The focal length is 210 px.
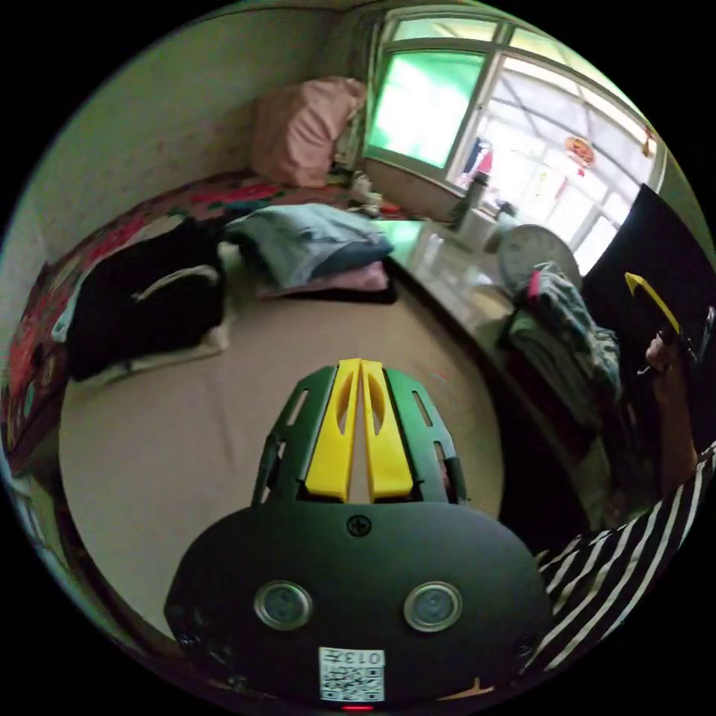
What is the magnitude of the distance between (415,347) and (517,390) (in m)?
0.31

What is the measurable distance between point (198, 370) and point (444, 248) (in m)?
0.96

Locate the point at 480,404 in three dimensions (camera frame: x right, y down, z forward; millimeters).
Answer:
(315, 105, 490)

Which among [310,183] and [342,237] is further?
[310,183]

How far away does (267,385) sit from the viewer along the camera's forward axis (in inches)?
15.89

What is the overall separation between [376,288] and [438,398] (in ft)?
1.11

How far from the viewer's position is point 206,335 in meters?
0.38

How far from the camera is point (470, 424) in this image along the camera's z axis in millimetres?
455

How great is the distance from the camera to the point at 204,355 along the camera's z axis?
38.8 centimetres

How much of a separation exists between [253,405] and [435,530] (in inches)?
16.04

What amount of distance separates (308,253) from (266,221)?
124mm

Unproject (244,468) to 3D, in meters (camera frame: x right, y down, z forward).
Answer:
(-0.209, 0.186, 0.316)

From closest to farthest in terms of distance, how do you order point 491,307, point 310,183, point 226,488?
1. point 226,488
2. point 491,307
3. point 310,183

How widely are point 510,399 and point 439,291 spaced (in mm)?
376

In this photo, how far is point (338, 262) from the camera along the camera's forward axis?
1.571 feet

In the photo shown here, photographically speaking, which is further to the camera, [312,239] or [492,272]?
[492,272]

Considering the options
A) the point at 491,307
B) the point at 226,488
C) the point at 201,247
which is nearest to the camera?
the point at 226,488

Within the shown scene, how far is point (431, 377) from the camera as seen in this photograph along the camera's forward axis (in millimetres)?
498

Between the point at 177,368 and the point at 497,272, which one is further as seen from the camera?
the point at 497,272

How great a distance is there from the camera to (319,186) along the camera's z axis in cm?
132.3

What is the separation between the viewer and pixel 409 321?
57.5 cm

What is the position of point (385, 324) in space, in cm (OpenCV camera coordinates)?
(6.8, -10.6, 55.1)

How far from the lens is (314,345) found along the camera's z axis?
1.553 feet
